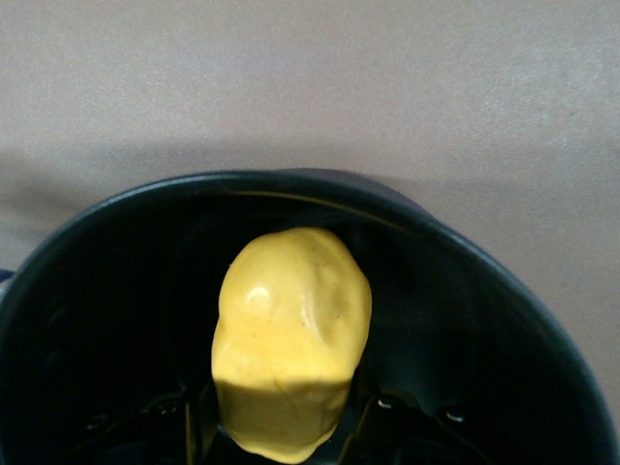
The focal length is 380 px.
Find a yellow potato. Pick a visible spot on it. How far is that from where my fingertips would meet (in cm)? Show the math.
Where the fingertips would meet: at (287, 370), depth ≈ 16.4 cm
Yellow potato: at (292, 331), depth ≈ 11.9 cm
Forward = object depth − fingertip depth = 11.9 − 16.4 = -4.5 cm
Right of the fingertips ≈ 0.4 cm
Down from the fingertips ≈ -2.9 cm
Straight-line distance = √(forward² + right² + down²) = √((-4.5)² + 0.4² + (-2.9)²) = 5.4 cm
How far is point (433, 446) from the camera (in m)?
0.102
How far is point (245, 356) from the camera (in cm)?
12.3
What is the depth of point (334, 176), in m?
0.112
